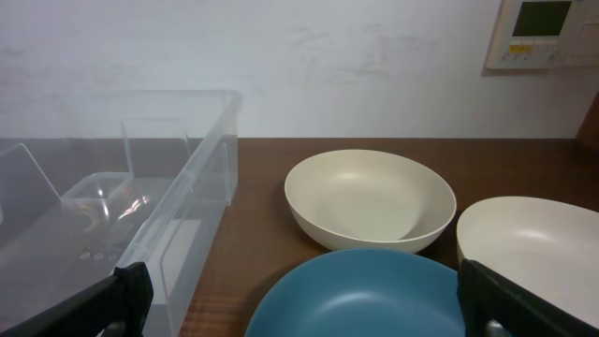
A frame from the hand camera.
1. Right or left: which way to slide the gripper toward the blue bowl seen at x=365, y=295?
right
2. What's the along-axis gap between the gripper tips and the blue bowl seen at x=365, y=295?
13.2 centimeters
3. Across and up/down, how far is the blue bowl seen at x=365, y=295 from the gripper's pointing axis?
right 6.2 centimeters; down 15.0 centimeters
